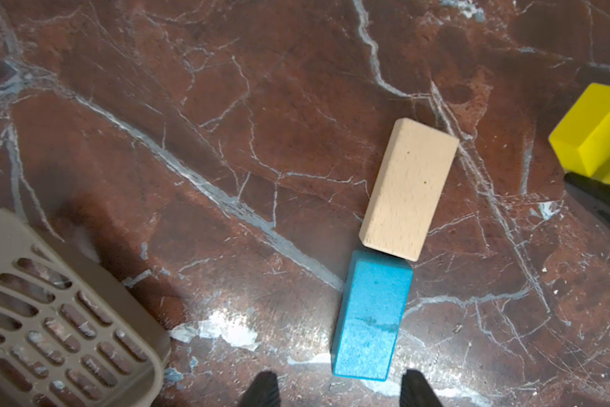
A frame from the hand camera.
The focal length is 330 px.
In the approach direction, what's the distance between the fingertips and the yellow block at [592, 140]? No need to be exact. 53 mm in the pointing direction.
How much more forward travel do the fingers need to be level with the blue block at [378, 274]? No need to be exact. Something like 65 mm.
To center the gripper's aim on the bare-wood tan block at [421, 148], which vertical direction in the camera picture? That's a move up.
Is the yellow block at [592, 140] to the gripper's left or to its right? Right!
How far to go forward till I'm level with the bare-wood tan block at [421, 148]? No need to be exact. 84 mm forward.
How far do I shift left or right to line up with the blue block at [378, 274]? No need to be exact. 19 mm to the right, more or less.
